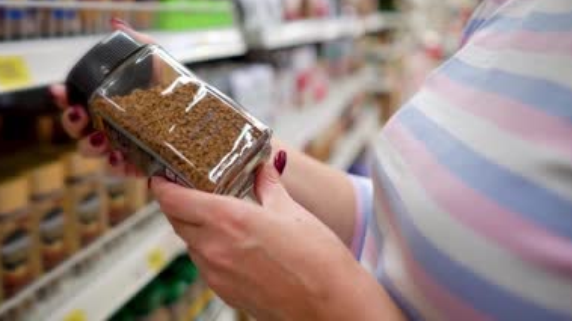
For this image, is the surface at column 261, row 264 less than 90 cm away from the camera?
yes
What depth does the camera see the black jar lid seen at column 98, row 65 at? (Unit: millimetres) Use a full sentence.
From where the picture was taken, the black jar lid seen at column 98, row 65 is about 657 mm away.
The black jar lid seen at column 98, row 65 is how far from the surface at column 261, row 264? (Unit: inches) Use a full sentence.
Measured point to point, the surface at column 261, row 264 and the black jar lid seen at column 98, row 65 are 7.6 in apart.
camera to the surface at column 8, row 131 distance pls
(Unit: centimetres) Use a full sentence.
From the lens, the surface at column 8, row 131 is about 96.8 cm away.
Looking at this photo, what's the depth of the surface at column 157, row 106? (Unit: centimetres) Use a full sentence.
Relative to the camera, the surface at column 157, row 106 sits at a depth of 62.8 cm.
